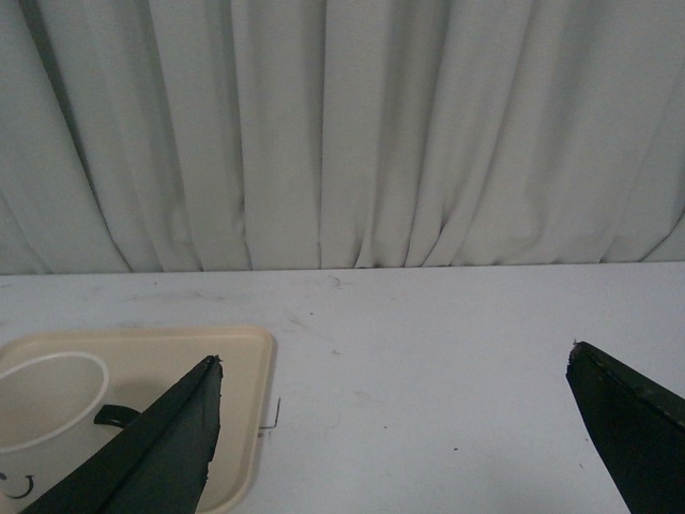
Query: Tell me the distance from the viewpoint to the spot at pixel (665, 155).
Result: 52.7 cm
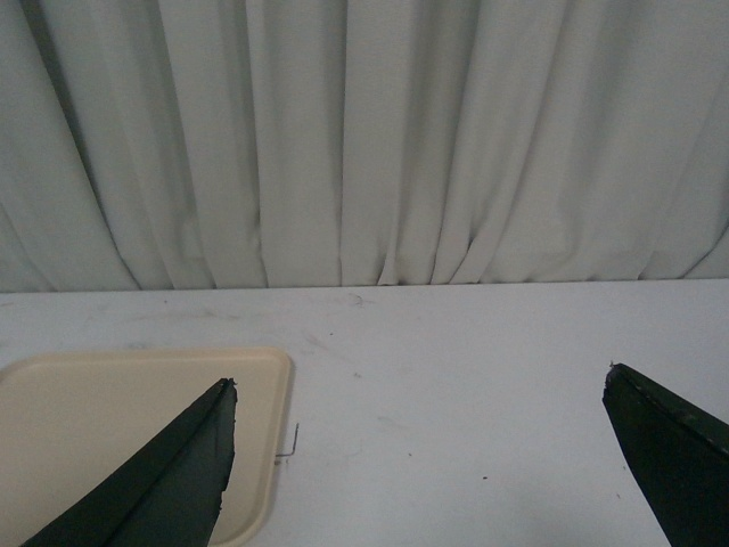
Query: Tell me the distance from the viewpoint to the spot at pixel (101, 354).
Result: 50.0 cm
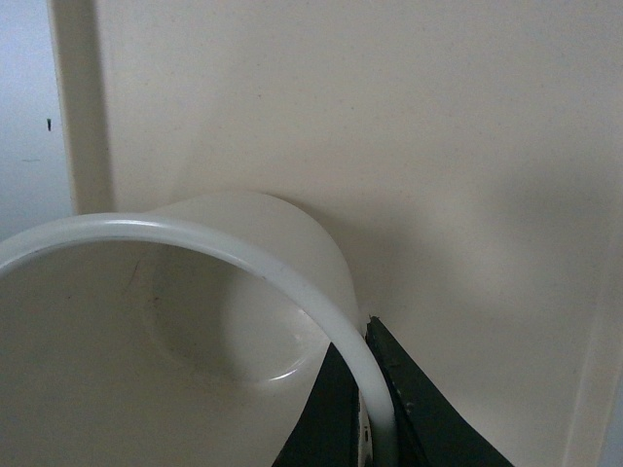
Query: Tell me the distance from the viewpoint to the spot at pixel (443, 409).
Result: 6.7 cm
